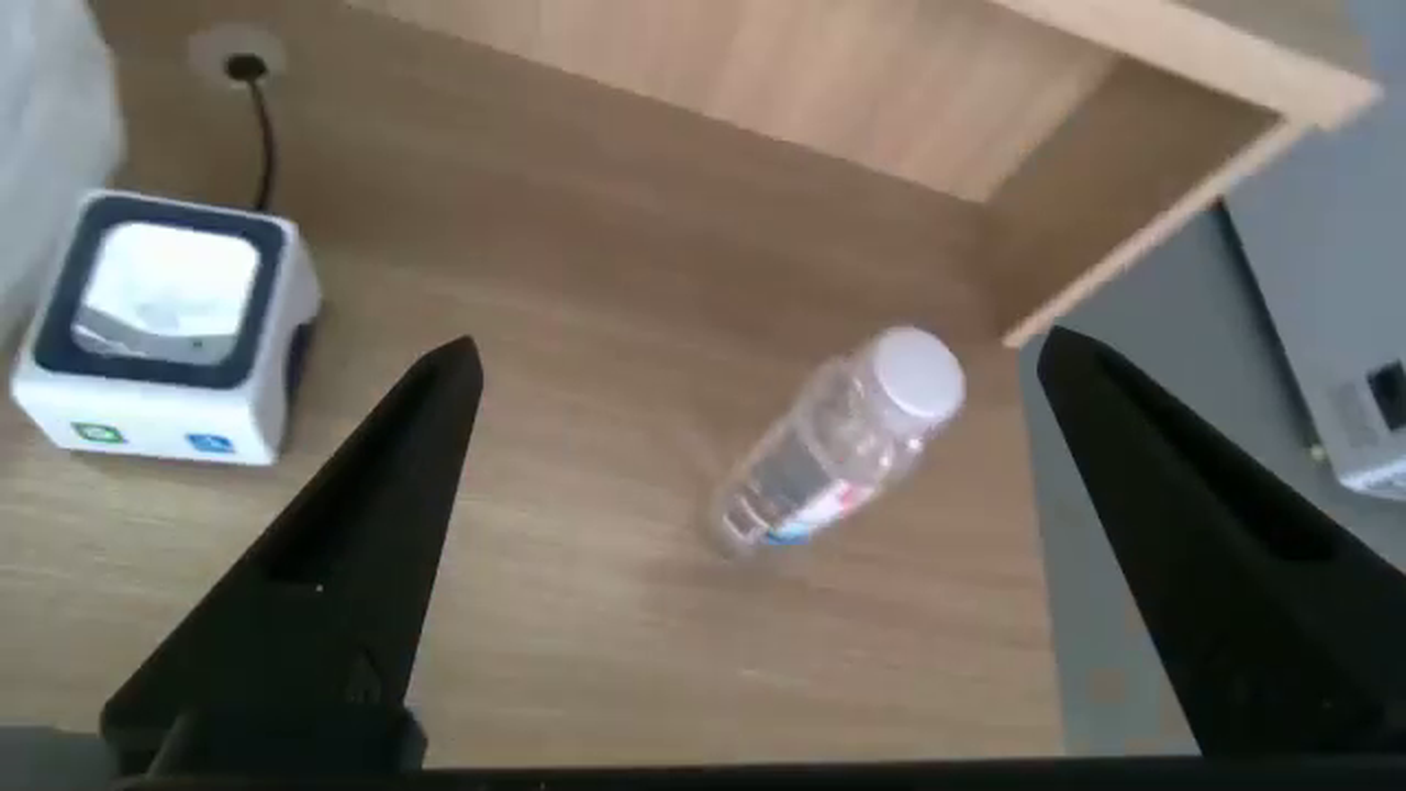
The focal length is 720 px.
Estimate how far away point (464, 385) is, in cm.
10.9
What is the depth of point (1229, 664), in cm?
7.8
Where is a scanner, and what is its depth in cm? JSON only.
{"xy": [163, 330], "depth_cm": 31.9}
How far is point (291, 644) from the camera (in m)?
0.067
